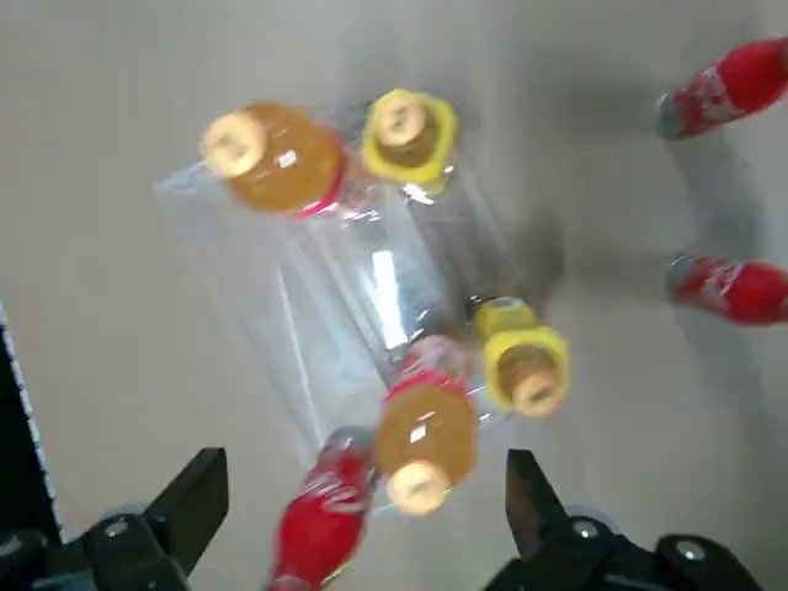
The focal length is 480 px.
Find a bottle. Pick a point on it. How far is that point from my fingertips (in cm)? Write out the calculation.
Where the fingertips would meet: pixel (370, 457), depth ≈ 15.6 cm
Bottle: pixel (745, 83), depth ≈ 35.0 cm
Forward = object depth - fingertip depth = 35.0 - 15.6 = 19.4 cm
Right of the fingertips ≈ 26.6 cm
Down from the fingertips ≈ -21.3 cm
Distance = √(forward² + right² + down²) = √(19.4² + 26.6² + (-21.3)²) = 39.2 cm
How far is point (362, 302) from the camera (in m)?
0.54
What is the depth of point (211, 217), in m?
0.55
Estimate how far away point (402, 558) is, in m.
0.58
